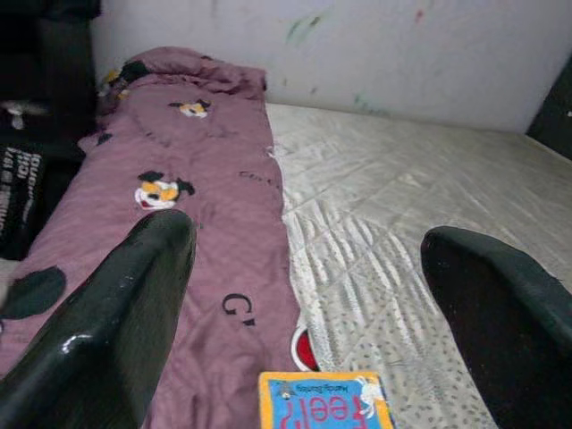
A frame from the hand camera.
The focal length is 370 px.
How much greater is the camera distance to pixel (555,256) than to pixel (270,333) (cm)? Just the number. 34.6
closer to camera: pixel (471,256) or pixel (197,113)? pixel (471,256)
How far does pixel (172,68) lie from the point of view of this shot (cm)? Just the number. 120.4
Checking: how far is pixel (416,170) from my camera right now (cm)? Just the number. 110.2
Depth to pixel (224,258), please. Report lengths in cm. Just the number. 59.7
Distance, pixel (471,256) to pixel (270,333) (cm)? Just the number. 44.4
